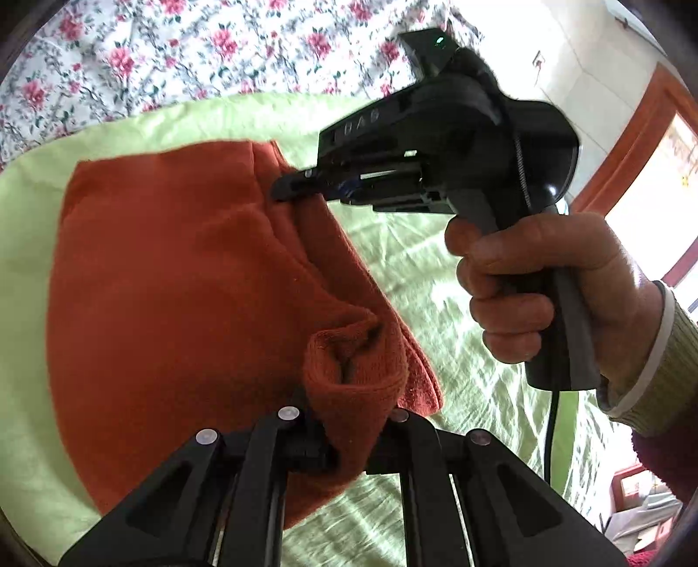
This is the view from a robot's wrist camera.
Operator: I'm trying to figure out if point (510, 253) or point (528, 423) is closer to the camera. Which?
Robot: When point (510, 253) and point (528, 423) are compared by distance to the camera, the closer is point (510, 253).
Operator: Depth of point (369, 230) from the viewer?
Robot: The z-distance from the camera to point (369, 230) is 0.258 metres.
Operator: In terms of distance to the camera, which is greater: point (334, 67) or point (519, 319)?
Robot: Of point (334, 67) and point (519, 319), the one with the larger depth is point (334, 67).
Operator: Less than 0.1 metres between the lens and point (154, 130)? Yes or no?
Robot: No.
